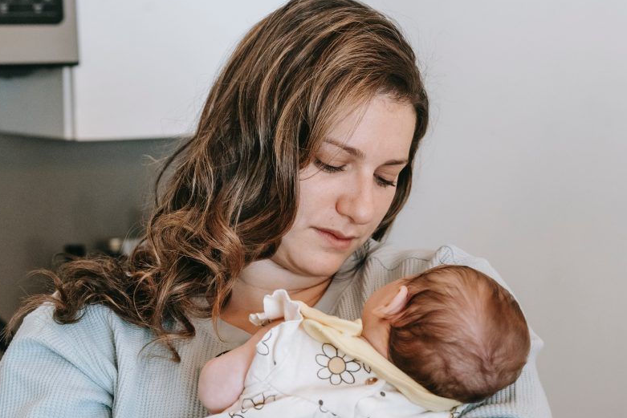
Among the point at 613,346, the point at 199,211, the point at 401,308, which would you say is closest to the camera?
the point at 401,308

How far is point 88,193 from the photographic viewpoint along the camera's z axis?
2.38 metres

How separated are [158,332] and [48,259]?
1.21m

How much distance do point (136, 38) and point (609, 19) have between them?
1.00 metres

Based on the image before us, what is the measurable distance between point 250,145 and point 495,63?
775 mm

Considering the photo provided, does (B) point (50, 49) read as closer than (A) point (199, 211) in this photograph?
No

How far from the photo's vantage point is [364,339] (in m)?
1.09

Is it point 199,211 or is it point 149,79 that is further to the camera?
point 149,79

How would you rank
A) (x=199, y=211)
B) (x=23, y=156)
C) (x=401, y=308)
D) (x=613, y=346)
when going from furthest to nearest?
1. (x=23, y=156)
2. (x=613, y=346)
3. (x=199, y=211)
4. (x=401, y=308)

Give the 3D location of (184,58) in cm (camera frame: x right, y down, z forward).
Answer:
(-30, -35, 192)

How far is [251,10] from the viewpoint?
78.4 inches

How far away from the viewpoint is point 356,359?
1.06m

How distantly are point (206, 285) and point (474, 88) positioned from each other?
2.85 feet

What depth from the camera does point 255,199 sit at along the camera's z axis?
4.16ft

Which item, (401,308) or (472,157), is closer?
(401,308)

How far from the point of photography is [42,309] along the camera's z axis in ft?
4.15

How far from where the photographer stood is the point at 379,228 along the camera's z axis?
1487 millimetres

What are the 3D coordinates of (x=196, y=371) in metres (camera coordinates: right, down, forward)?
(-0.17, 0.24, 1.20)

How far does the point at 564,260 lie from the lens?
1.71 metres

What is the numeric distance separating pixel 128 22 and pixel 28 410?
3.29 ft

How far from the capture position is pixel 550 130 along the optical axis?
5.57 feet

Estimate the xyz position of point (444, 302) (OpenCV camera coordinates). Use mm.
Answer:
(162, 117, 1019)

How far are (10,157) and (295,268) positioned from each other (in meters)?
1.23
